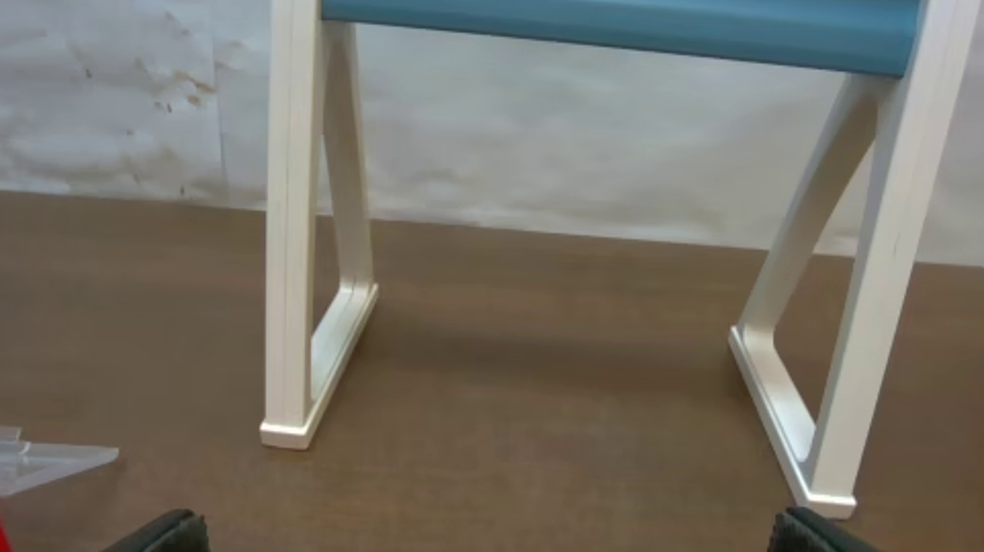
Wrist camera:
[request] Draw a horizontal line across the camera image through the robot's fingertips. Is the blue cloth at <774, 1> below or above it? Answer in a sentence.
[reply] The blue cloth at <774, 1> appears above the robot's fingertips in the camera image.
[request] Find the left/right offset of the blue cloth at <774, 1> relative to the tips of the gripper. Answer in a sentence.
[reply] In the left-right direction, the blue cloth at <774, 1> is displaced from the claw by 0.115 meters right.
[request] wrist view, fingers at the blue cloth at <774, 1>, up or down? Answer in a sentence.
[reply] From the wrist cam's viewpoint, getting the tool on the blue cloth at <774, 1> means going up.
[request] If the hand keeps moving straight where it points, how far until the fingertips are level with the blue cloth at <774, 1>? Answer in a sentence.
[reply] The remaining forward travel before the fingers are even with the blue cloth at <774, 1> is 0.237 meters.
